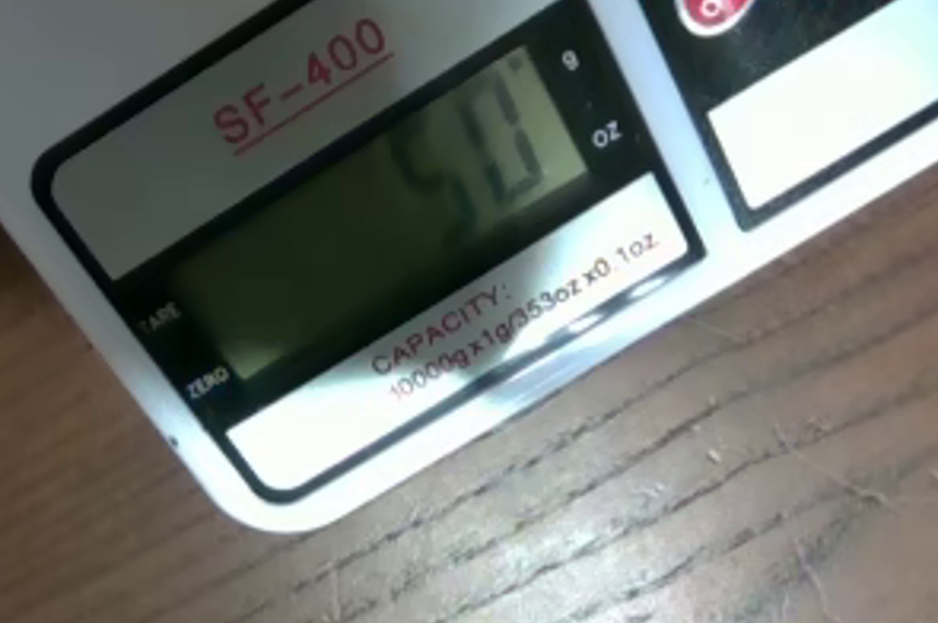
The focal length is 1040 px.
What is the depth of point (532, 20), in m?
0.12
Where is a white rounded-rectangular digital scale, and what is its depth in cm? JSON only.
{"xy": [399, 87], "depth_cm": 12.4}
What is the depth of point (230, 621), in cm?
16.5
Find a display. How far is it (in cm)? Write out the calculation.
Position in the image: (421, 201)
Opposite edges: (213, 338), (560, 119)
Apparent size = √((560 − 213)² + (338 − 119)²) = 410 px
Real size ≈ 5.1 cm
Depth = focal length × real size ÷ apparent size = 1040 × 5.1 ÷ 410 = 12.9 cm
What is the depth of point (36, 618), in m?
0.16
